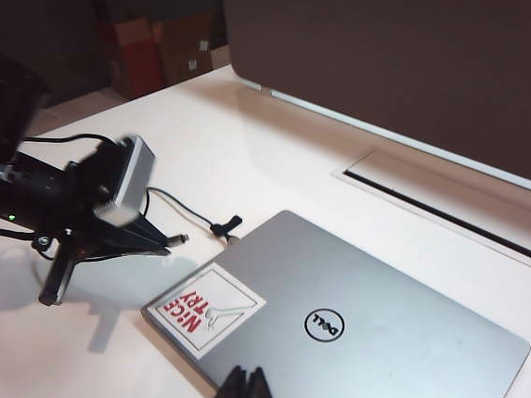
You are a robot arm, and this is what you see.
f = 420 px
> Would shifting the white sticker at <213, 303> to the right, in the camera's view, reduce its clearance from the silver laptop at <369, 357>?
Yes
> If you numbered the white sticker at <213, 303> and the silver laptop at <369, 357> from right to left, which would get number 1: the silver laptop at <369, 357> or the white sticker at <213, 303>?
The silver laptop
